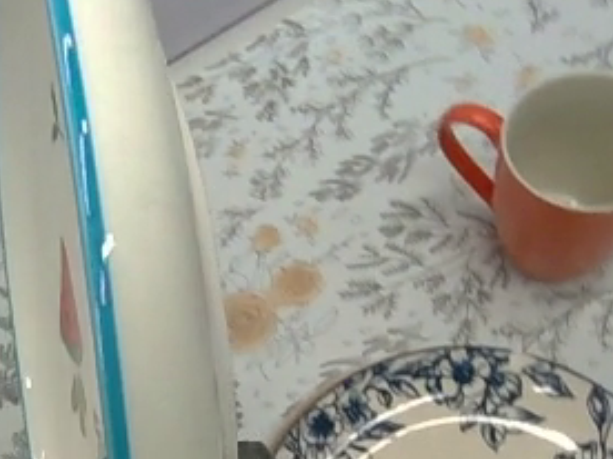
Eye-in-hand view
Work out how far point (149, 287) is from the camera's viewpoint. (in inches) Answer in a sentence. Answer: It's 3.7 inches away.
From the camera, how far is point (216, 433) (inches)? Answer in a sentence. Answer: The depth is 3.9 inches.
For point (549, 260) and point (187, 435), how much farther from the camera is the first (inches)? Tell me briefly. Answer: Looks like 15.5 inches.
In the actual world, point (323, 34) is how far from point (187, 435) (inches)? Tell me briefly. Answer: ~22.0 inches
